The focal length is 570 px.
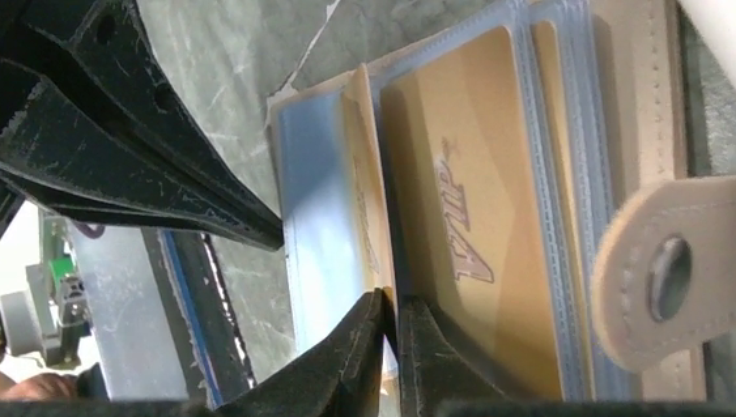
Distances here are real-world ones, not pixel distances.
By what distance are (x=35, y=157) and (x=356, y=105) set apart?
80 millimetres

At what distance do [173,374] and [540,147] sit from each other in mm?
388

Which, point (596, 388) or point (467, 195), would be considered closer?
point (596, 388)

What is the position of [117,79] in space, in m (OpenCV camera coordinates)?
(-0.065, -0.033, 0.155)

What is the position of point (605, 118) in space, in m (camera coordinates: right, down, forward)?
(0.043, -0.016, 0.099)

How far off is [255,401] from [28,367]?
1152 millimetres

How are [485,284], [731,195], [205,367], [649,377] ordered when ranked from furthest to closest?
[205,367]
[485,284]
[649,377]
[731,195]

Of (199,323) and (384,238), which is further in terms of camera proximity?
(199,323)

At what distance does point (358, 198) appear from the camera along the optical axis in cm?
16.5

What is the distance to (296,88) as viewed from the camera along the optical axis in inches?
8.38

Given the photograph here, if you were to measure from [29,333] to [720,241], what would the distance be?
1.12 m

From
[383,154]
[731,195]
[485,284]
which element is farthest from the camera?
[383,154]

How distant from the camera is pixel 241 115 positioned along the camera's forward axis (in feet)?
0.85

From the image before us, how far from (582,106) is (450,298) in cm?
5.6

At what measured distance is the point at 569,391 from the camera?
10.7 cm

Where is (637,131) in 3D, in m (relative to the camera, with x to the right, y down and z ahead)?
(0.047, -0.013, 0.096)

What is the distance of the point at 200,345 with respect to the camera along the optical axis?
357 millimetres

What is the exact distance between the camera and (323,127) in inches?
7.23

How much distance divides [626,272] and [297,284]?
0.15 metres

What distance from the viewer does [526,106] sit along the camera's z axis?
107mm

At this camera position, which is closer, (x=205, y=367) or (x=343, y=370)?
(x=343, y=370)

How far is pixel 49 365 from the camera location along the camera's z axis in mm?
1024

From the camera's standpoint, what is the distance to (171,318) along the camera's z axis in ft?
1.31
